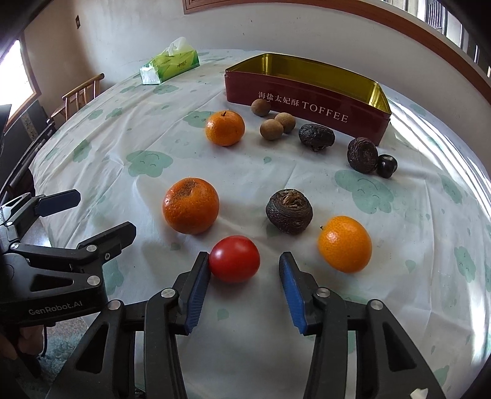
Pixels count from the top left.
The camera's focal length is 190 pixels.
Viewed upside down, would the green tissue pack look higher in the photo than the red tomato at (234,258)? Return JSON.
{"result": "no"}
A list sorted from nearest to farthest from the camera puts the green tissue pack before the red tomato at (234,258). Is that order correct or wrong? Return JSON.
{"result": "wrong"}
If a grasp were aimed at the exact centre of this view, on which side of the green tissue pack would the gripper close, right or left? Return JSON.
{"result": "right"}
